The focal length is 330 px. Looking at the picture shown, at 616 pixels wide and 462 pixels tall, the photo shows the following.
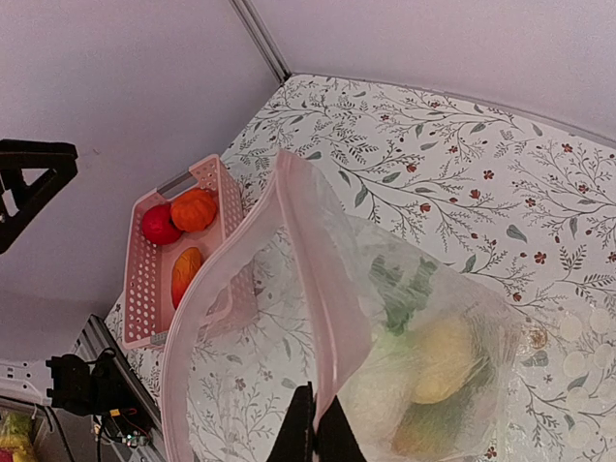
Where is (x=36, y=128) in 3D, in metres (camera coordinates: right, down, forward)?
(-0.462, -0.173, 0.409)

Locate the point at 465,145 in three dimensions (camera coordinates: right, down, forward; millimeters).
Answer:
(242, -131, 456)

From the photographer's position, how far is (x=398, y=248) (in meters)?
0.419

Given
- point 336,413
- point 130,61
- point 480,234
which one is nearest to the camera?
point 336,413

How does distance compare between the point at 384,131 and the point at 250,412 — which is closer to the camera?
the point at 250,412

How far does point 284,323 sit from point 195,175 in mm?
306

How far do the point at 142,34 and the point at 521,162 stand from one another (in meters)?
0.683

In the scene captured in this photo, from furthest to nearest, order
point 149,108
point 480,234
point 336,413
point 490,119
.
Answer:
point 149,108 → point 490,119 → point 480,234 → point 336,413

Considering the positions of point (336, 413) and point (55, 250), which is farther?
point (55, 250)

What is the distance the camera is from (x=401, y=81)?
57.8 centimetres

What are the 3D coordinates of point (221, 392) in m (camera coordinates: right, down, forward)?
(-0.123, 0.228, 0.417)

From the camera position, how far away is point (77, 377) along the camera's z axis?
0.382 m

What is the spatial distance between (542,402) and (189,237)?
0.600m

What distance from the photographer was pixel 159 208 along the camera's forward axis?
0.564 metres

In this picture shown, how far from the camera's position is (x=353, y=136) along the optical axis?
55.4cm

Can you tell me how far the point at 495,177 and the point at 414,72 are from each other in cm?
26.4

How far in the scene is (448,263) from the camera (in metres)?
0.386

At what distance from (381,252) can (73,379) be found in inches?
19.34

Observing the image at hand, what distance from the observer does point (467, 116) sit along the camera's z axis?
48.1cm

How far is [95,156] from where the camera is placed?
1.698ft

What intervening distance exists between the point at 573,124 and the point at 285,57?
632 mm

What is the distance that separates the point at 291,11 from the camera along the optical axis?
568mm
